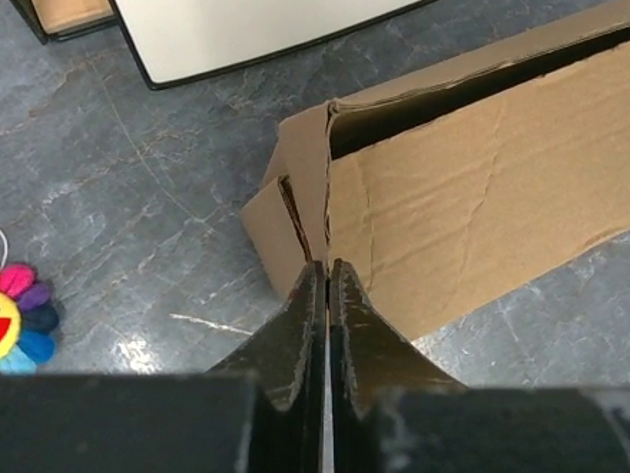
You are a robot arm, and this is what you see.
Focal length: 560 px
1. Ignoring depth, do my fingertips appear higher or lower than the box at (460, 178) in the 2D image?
The fingertips are lower in the 2D image.
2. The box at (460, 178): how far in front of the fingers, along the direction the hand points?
Ignoring sideways offset, the box at (460, 178) is ahead of the fingertips along the approach axis by 3.7 centimetres.
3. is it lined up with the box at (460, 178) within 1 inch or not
no
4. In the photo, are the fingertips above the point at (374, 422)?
Yes.
